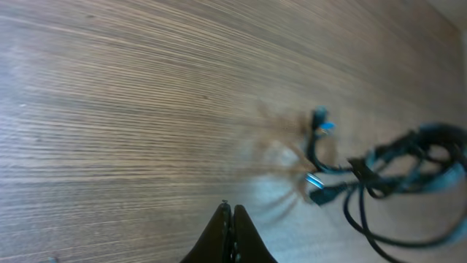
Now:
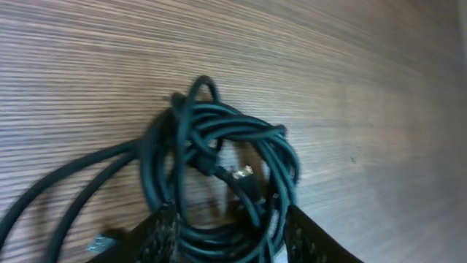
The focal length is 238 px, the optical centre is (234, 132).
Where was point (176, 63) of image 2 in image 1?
[215, 75]
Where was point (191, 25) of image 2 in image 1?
[227, 51]
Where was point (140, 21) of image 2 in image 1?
[196, 46]
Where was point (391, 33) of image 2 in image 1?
[388, 68]
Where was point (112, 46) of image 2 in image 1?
[178, 61]
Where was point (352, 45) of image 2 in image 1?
[349, 75]
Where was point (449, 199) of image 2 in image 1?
[433, 220]
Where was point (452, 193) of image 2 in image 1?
[436, 216]
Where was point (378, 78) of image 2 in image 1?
[370, 104]
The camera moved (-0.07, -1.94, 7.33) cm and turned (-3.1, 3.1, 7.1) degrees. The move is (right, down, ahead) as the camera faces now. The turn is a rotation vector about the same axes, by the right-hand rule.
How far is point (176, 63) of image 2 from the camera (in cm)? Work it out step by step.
Same point in image 1: (215, 75)
Lens distortion: small
With the camera's turn undone = (215, 75) rotated by (3.1, -3.1, -7.1) degrees = (194, 64)
Disparity in x = 194 - 176 = 18 px
Pixels from centre = 194 - 234 = -40 px
Depth = (focal length * move right - pixels from centre * move ahead) / disparity = (238 * (-0.07) - (-40) * 7.33) / 18 = (-16.66 - (-293.2)) / 18 = 276.54 / 18 = 15.4 cm
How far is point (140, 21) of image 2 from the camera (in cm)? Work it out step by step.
Same point in image 1: (196, 46)
Lens distortion: small
With the camera's turn undone = (196, 46) rotated by (3.1, -3.1, -7.1) degrees = (170, 36)
Disparity in x = 170 - 140 = 30 px
Pixels from centre = 170 - 234 = -64 px
Depth = (focal length * move right - pixels from centre * move ahead) / disparity = (238 * (-0.07) - (-64) * 7.33) / 30 = (-16.66 - (-469.12)) / 30 = 452.46 / 30 = 15.1 cm
